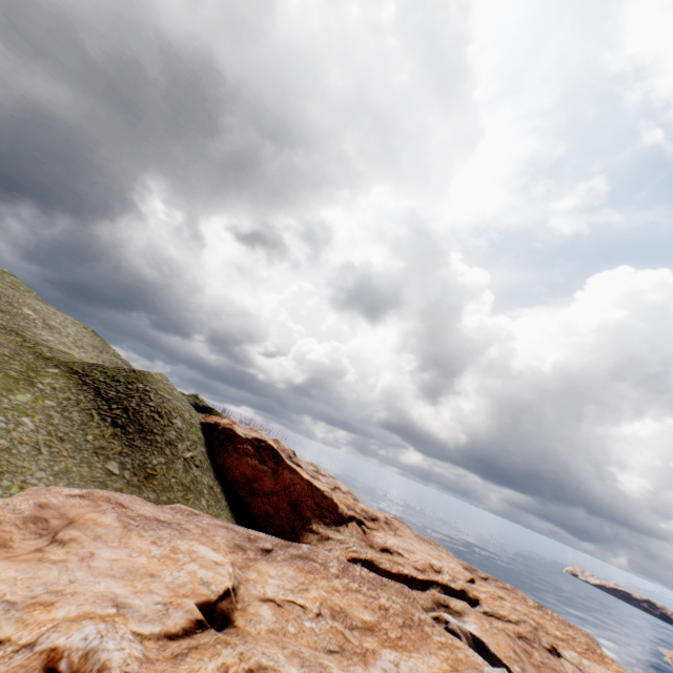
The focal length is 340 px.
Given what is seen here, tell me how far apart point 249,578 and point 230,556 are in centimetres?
223

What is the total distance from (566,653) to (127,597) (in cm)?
5911

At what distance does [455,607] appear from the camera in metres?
32.5

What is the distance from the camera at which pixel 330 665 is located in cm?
1950

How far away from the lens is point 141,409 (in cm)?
3797

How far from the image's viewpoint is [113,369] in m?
41.7

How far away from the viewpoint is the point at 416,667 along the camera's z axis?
22578mm

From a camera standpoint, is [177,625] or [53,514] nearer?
[177,625]

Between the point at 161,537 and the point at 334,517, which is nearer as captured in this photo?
the point at 161,537

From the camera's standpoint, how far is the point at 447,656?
24.7 metres

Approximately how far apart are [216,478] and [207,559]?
61.7 ft

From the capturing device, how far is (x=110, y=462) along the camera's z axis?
30641mm

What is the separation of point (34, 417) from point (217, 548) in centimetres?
1931

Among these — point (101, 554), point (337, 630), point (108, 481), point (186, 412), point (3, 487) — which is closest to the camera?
point (101, 554)

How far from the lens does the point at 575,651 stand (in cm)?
4828

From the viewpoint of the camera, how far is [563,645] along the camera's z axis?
47.7m

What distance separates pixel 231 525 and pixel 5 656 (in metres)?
19.6

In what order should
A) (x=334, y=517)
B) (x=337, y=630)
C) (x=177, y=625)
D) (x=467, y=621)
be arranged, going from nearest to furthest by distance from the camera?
1. (x=177, y=625)
2. (x=337, y=630)
3. (x=467, y=621)
4. (x=334, y=517)

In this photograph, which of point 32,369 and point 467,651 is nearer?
point 467,651

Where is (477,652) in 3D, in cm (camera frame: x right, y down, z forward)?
(1170, 2613, 2783)

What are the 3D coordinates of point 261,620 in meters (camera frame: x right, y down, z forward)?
(-4.62, 17.49, 20.69)

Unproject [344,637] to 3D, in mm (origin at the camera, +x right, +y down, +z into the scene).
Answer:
(538, 20550, 22953)

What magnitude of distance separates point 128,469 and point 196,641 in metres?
20.0
